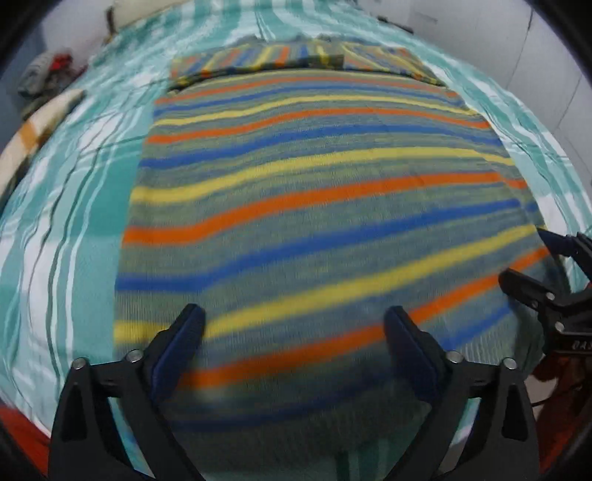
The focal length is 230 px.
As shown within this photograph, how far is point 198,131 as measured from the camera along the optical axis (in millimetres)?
145

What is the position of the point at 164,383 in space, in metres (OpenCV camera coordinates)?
(-0.047, 0.050, 0.061)

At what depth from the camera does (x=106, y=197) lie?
117 mm

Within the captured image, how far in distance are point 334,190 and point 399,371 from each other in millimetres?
95

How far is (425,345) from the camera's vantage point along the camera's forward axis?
0.07 metres

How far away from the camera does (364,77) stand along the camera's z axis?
0.643ft

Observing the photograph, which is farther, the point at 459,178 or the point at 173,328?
the point at 459,178

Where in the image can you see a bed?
(74, 207)

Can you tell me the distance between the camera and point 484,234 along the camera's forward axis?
0.353ft

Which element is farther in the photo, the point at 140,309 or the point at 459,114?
the point at 459,114

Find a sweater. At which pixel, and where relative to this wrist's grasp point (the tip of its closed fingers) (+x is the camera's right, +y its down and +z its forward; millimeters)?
(318, 207), offset (13, -54, -18)

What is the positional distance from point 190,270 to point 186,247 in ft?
0.04

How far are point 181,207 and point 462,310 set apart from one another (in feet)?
0.53

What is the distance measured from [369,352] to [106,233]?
0.16 meters

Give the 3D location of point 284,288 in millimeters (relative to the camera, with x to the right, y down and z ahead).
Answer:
(-4, 19, 96)

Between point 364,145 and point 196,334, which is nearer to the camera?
point 196,334

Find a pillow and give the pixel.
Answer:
(33, 129)

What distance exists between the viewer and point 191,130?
5.75 inches

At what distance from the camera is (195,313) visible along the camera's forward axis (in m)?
0.09

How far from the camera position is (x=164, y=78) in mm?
218
